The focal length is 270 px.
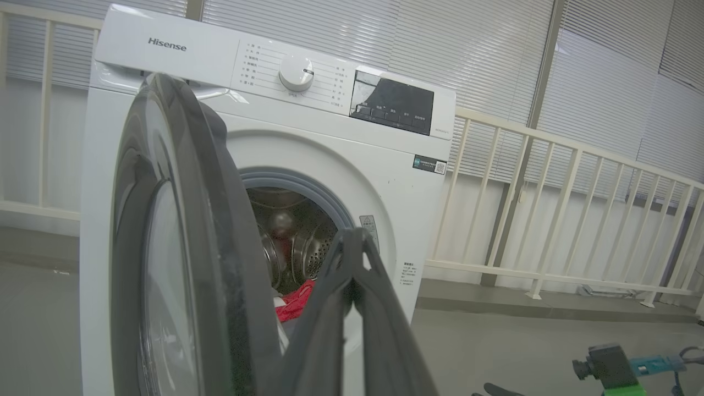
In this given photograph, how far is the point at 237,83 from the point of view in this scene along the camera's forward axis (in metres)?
0.41

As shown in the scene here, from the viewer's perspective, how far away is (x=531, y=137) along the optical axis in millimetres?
1271

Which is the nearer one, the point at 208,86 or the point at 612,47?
the point at 208,86

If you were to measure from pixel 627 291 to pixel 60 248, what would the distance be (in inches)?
112.88

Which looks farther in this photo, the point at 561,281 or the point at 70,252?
the point at 561,281

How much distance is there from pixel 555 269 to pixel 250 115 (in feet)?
5.45

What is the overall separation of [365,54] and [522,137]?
2.805 ft

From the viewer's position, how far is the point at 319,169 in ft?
1.47

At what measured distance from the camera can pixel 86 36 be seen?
931 millimetres

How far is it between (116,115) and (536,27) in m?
1.74

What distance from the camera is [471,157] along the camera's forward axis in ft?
4.17

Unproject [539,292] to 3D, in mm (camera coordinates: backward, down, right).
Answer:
(-1353, 521, 985)

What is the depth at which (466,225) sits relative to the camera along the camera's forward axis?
136.0 cm

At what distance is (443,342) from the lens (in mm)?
1053

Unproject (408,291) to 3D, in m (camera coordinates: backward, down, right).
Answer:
(-0.498, 0.186, 0.109)

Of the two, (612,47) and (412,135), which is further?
(612,47)

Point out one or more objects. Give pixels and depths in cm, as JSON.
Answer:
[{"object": "washing machine", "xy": [308, 143], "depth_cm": 43.4}, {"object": "white railing", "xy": [550, 182], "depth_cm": 131.3}]

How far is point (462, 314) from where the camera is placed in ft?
4.06
